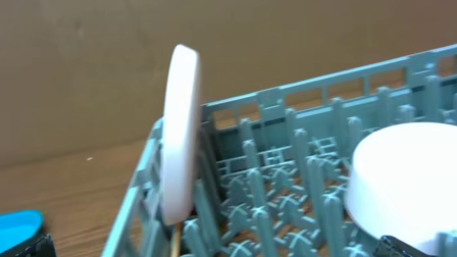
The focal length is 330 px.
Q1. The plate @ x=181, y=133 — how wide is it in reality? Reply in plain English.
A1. 2.8 cm wide.

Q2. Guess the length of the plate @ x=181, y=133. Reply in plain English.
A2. 16.2 cm end to end.

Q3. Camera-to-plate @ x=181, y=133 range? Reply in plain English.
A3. Its depth is about 26.1 cm.

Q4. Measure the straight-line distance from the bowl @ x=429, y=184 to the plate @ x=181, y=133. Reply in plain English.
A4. Roughly 17.9 cm.

